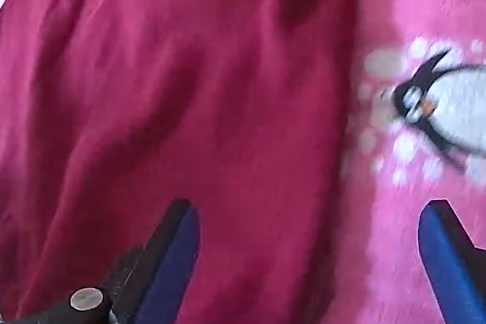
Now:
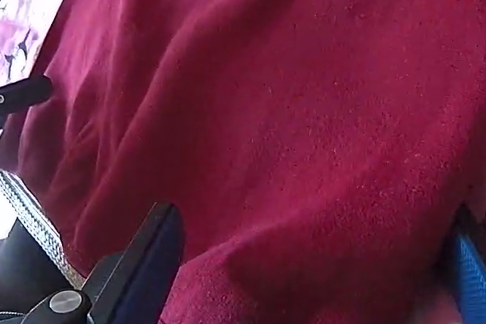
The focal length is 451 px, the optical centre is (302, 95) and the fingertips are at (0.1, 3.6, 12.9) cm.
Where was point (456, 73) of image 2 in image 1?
[294, 208]
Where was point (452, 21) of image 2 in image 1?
[293, 166]
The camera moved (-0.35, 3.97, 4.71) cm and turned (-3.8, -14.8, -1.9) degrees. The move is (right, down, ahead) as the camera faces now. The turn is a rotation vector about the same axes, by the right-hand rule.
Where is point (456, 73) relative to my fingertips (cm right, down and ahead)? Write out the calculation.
Same point in image 1: (294, 208)
Lens distortion: small
Corrected for the turn = (294, 208) rotated by (3.8, 14.8, 1.9) degrees = (409, 181)
Parallax in y = 181 - 73 = 108 px
Pixels from centre = 181 - 95 = 86 px
Depth = (focal length * move down - pixels from centre * move ahead) / parallax = (451 * 3.97 - 86 * 4.71) / 108 = (1790.47 - 405.06) / 108 = 1385.41 / 108 = 12.8 cm
Right of the camera: about 4.6 cm
Down from the camera: about -0.7 cm
Offset = (right, down, depth) - fingertips = (4.6, -0.7, 12.8) - (0.1, 3.6, 12.9) = (4.5, -4.3, -0.1) cm
Is that point where the fingertips would close? no
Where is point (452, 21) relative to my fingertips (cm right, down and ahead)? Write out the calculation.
Same point in image 1: (293, 166)
Lens distortion: small
Corrected for the turn = (293, 166) rotated by (3.8, 14.8, 1.9) degrees = (409, 139)
Parallax in y = 139 - 21 = 118 px
Pixels from centre = 139 - 95 = 44 px
Depth = (focal length * move down - pixels from centre * move ahead) / parallax = (451 * 3.97 - 44 * 4.71) / 118 = (1790.47 - 207.24) / 118 = 1583.23 / 118 = 13.4 cm
Right of the camera: about 4.7 cm
Down from the camera: about -2.3 cm
Offset = (right, down, depth) - fingertips = (4.7, -2.3, 13.4) - (0.1, 3.6, 12.9) = (4.6, -5.9, 0.5) cm
Is that point where the fingertips would close? no
